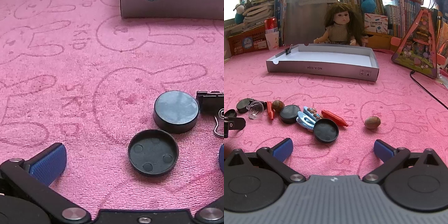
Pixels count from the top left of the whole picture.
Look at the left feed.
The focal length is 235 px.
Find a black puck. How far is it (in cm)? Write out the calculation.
Position in the image: (176, 112)
Endpoints: (153, 112), (198, 112)
Apparent size = 198 - 153 = 45 px
Actual size: about 3.4 cm
Depth = focal length * actual size / apparent size = 235 * 3.4 / 45 = 17.8 cm
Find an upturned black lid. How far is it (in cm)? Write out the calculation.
Position in the image: (153, 152)
Endpoints: (127, 152), (178, 152)
Apparent size = 178 - 127 = 51 px
Actual size: about 3.4 cm
Depth = focal length * actual size / apparent size = 235 * 3.4 / 51 = 15.7 cm
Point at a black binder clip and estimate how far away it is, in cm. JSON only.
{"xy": [214, 99], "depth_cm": 17.4}
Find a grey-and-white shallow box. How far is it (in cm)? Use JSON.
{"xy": [217, 12], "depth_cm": 28.2}
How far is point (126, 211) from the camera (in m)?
0.062
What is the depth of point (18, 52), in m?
0.241
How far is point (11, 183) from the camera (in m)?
0.074
